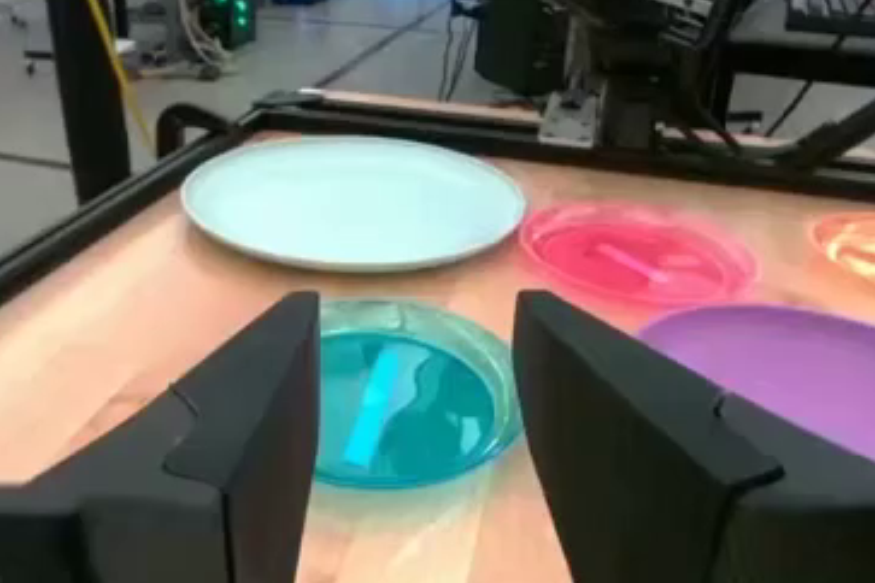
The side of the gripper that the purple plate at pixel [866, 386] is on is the right.
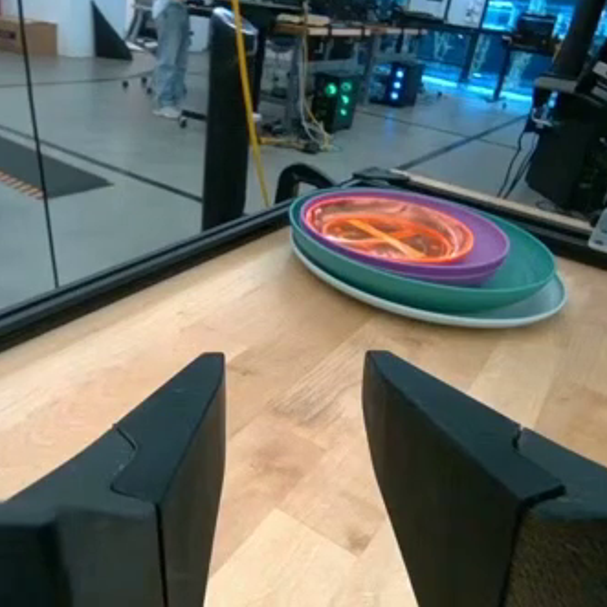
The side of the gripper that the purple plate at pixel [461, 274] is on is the right.
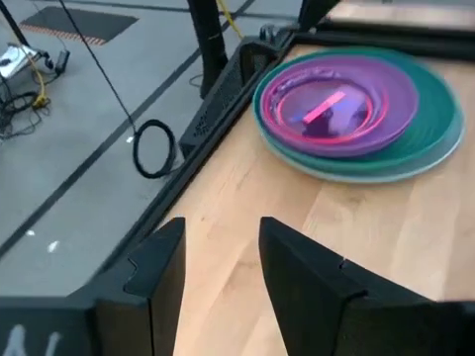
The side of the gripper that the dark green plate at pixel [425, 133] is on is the right.
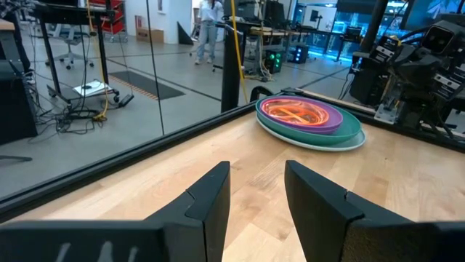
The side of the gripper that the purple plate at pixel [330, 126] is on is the right.
